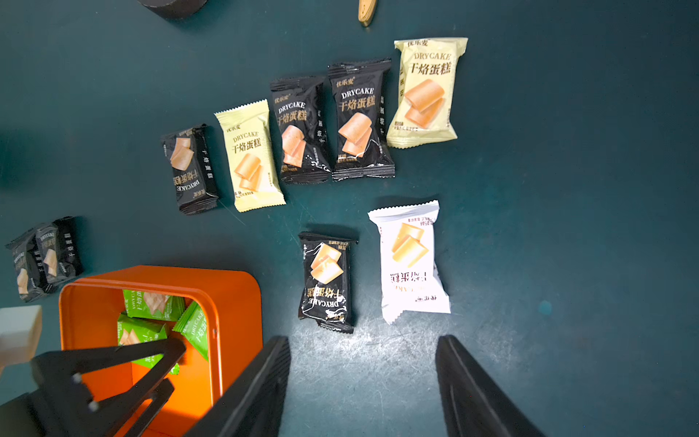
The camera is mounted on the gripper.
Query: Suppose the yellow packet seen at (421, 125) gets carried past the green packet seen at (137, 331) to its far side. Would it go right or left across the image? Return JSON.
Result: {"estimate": "left"}
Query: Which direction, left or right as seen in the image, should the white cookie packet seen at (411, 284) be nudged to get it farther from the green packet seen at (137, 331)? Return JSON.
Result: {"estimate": "right"}
